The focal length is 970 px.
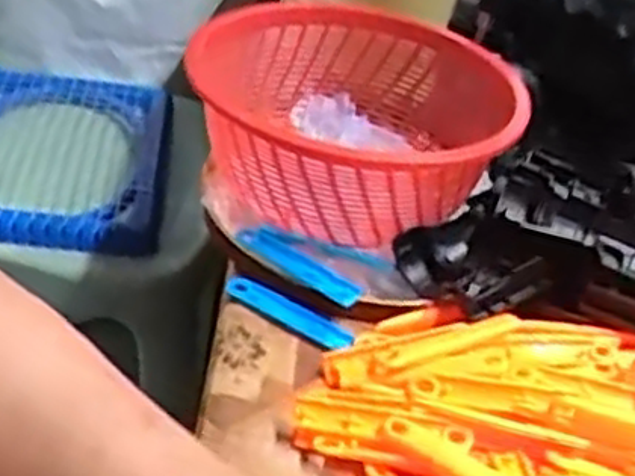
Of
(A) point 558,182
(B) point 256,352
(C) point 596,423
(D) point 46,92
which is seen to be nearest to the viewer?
(C) point 596,423

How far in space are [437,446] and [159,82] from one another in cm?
94.0

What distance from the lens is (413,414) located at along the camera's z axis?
0.422 m

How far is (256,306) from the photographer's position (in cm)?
48.8

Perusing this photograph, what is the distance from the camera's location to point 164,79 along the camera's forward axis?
4.143 feet

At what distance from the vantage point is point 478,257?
0.501 metres

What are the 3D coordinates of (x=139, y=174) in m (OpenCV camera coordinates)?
(-0.196, -0.070, 1.066)

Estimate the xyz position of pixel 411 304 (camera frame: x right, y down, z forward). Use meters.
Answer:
(0.047, 0.033, 0.490)

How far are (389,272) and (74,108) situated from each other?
2.595ft

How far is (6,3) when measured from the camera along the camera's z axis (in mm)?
1259

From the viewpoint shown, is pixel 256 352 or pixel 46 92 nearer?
pixel 256 352

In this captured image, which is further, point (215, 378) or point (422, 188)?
point (422, 188)

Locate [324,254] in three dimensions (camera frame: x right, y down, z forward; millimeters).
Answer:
(3, 9, 504)

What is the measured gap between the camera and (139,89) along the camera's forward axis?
1228mm

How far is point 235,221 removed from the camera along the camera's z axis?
21.35 inches

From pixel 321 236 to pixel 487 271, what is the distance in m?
0.088

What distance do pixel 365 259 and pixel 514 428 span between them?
0.129m

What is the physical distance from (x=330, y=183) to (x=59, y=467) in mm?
240

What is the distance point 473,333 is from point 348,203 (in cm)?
8.9

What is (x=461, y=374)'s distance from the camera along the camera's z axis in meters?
0.445

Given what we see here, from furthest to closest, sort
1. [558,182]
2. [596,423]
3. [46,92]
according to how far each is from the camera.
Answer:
[46,92] > [558,182] > [596,423]

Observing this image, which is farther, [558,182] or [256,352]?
[558,182]

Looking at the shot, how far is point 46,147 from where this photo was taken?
47.09 inches
